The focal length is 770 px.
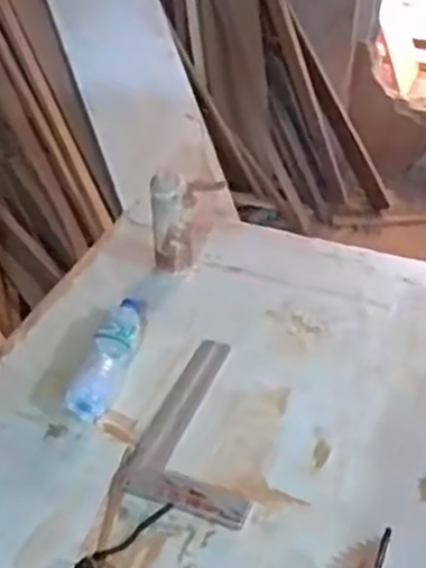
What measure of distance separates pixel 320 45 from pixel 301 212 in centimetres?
60.7

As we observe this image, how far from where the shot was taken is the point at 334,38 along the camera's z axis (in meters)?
2.71

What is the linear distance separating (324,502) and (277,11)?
2085 mm

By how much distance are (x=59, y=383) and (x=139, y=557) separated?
13.03 inches

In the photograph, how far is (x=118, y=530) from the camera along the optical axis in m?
0.96

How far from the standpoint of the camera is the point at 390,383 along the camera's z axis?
1.15 meters

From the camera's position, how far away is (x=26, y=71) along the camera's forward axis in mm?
2357

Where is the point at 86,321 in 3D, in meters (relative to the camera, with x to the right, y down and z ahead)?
(-0.203, 0.060, 1.241)

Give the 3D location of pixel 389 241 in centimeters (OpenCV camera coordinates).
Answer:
(61.1, -14.6, 265.5)

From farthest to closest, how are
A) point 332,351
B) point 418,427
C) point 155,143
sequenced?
point 155,143 → point 332,351 → point 418,427

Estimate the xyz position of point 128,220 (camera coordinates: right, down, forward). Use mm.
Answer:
(-164, -123, 1492)

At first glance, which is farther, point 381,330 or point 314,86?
point 314,86

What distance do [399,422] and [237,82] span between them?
1934mm

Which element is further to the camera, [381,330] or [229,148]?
[229,148]

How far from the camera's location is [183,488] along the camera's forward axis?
985 mm

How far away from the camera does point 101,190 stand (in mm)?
2409

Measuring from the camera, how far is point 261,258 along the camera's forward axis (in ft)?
4.63

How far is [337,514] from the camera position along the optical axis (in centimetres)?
97.3

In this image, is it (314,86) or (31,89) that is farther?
(314,86)

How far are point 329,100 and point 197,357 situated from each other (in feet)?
6.06

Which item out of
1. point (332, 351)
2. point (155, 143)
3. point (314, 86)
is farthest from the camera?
point (314, 86)

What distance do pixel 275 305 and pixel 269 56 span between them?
1690 mm

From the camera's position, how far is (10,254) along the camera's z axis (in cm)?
221.8
